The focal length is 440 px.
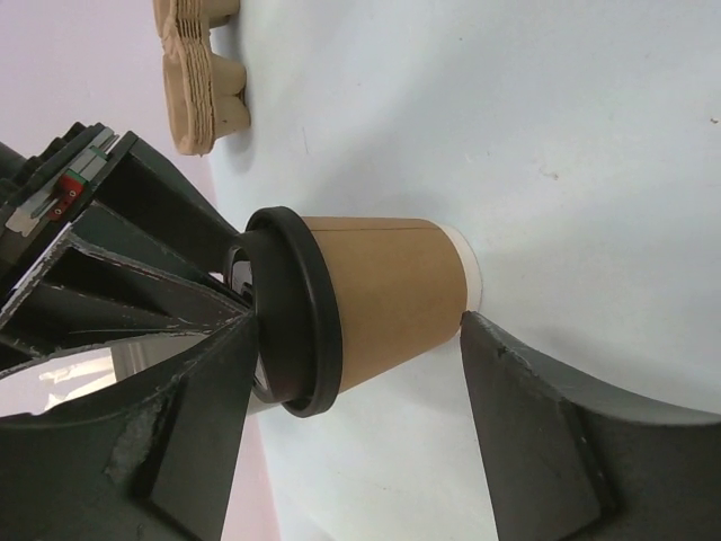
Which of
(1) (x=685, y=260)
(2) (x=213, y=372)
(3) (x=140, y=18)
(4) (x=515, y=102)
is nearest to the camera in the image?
(2) (x=213, y=372)

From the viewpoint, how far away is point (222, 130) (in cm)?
42.0

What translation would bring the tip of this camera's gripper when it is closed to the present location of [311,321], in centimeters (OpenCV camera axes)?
(-1.7, -0.1, 0.4)

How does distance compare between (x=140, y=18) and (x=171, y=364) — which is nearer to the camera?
(x=171, y=364)

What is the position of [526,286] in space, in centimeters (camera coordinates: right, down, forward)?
(6.8, 0.5, 18.5)

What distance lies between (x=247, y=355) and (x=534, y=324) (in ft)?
0.388

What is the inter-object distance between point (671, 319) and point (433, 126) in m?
0.134

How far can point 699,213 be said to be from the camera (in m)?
0.128

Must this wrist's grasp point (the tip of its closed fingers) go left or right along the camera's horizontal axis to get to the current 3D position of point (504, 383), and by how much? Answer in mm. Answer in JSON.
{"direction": "right", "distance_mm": 36}

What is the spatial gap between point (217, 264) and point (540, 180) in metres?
0.153

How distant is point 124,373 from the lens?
0.325 m

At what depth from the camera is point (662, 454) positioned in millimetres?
51

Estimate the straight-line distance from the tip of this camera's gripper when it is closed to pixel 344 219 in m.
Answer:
0.058

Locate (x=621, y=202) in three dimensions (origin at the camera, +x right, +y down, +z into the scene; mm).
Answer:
(86, -24, 146)

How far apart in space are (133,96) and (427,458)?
0.605 metres

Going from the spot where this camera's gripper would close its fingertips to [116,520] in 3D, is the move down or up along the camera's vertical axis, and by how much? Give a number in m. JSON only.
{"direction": "down", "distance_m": 0.021}

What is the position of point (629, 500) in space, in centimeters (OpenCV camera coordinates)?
(3.7, 3.2, 6.1)

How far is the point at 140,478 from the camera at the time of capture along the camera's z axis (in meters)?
0.072

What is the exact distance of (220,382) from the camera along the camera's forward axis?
0.111m

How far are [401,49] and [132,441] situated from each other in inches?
8.73

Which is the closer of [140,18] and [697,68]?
[697,68]

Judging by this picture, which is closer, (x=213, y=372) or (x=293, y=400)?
(x=213, y=372)

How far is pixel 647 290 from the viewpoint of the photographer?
144 millimetres

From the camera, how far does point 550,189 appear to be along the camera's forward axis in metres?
0.168

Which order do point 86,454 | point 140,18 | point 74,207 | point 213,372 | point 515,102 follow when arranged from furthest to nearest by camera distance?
point 140,18, point 515,102, point 74,207, point 213,372, point 86,454

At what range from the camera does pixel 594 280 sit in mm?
158
